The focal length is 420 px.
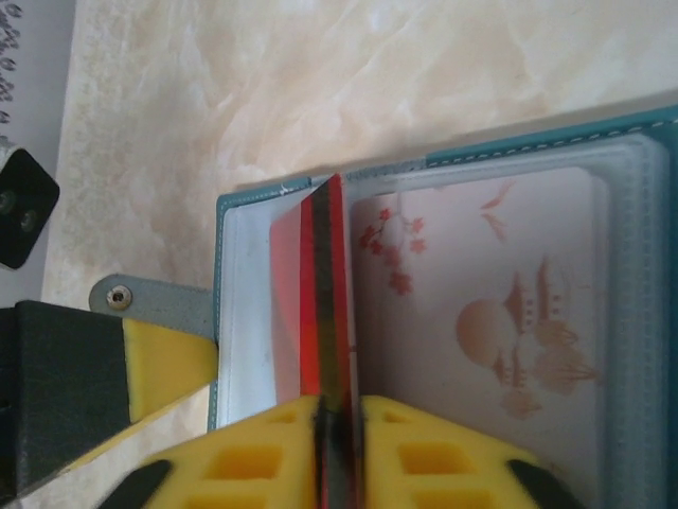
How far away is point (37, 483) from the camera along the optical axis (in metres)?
0.121

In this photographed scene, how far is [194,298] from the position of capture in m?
0.178

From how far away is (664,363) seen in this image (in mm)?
68

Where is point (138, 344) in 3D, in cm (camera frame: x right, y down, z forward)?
(-6.8, 2.9, 14.1)

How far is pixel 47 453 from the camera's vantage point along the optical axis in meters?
0.123

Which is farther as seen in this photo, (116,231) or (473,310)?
(116,231)

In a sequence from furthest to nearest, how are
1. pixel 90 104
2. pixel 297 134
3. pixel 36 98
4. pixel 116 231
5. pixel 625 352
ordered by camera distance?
pixel 36 98
pixel 90 104
pixel 116 231
pixel 297 134
pixel 625 352

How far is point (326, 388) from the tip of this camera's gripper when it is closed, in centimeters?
0.7

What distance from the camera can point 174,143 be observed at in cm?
22.4

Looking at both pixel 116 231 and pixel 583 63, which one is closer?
pixel 583 63

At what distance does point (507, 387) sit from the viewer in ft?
0.272

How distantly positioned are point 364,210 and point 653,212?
6.4cm

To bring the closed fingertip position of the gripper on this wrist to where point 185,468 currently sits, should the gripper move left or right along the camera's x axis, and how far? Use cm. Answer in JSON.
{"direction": "left", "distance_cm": 2.4}

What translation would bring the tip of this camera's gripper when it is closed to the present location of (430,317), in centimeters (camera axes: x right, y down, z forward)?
(2.0, -2.2, 0.3)

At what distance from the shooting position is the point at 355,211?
0.116 m

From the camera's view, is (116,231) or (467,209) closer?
(467,209)

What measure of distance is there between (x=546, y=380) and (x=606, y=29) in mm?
70

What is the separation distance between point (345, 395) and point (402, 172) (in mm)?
58

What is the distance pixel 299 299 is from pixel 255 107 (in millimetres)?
93

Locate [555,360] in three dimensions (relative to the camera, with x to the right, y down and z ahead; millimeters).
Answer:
(41, 19, 78)

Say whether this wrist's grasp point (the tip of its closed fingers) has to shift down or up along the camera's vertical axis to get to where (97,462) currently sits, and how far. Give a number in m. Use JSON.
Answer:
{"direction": "down", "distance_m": 0.099}

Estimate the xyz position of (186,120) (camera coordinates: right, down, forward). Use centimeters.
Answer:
(-7.9, -7.2, 21.6)

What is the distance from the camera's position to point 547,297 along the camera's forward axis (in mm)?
80

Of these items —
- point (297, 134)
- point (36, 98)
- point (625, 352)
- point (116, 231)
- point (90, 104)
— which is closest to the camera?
point (625, 352)

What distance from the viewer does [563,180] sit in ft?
0.264

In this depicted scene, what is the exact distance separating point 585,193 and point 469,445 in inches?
1.99

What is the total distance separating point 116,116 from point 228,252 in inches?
8.31
